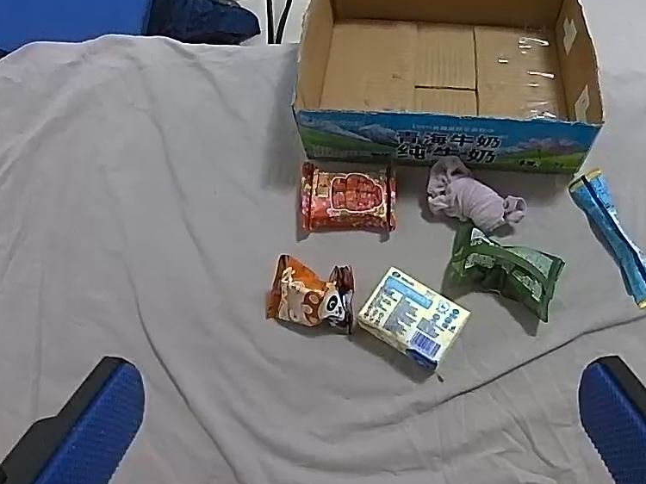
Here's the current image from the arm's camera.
Prompt: For a 2.9 cm opening, is the red pack narrow enough? Write 1 for yes and 0 for no.
Response: 0

Prompt: How long is the red pack please? Use centimetres.
Response: I'd put the red pack at 10.9 cm.

Prompt: What's the range from the camera to the gray table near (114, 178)? Use centimetres.
Response: I'd estimate 64.5 cm.

